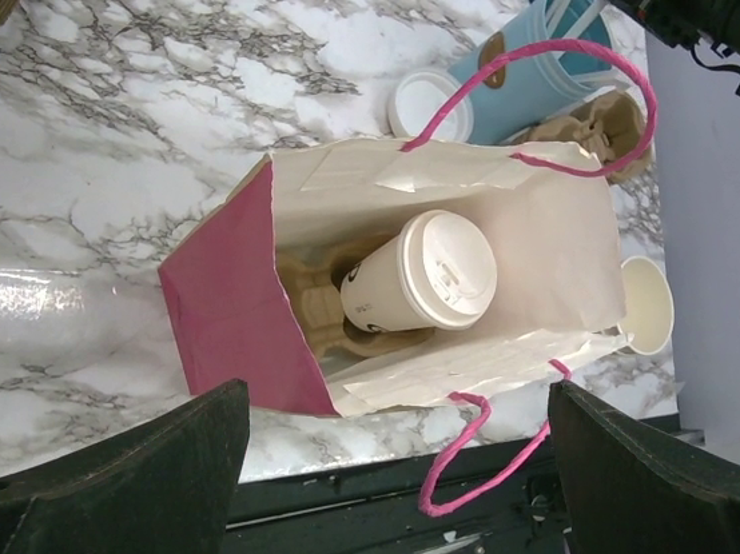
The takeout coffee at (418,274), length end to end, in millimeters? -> 126 mm
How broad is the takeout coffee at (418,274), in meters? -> 0.082 m
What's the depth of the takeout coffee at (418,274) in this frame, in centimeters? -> 36.0 cm
